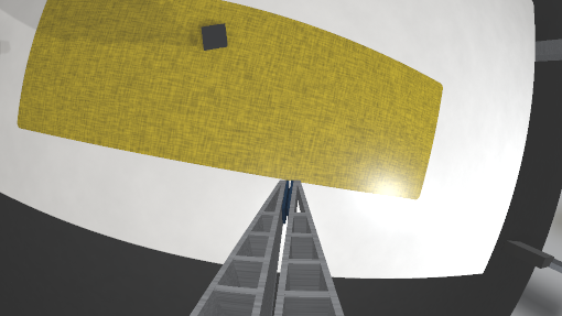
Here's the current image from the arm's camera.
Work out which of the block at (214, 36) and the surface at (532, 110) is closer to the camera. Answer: The block at (214, 36).
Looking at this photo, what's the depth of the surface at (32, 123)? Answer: Approx. 25.1 cm.
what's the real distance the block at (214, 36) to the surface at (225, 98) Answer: Approx. 7.9 cm.
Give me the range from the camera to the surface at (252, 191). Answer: Approx. 34.1 cm.
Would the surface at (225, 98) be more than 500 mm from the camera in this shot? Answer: No.
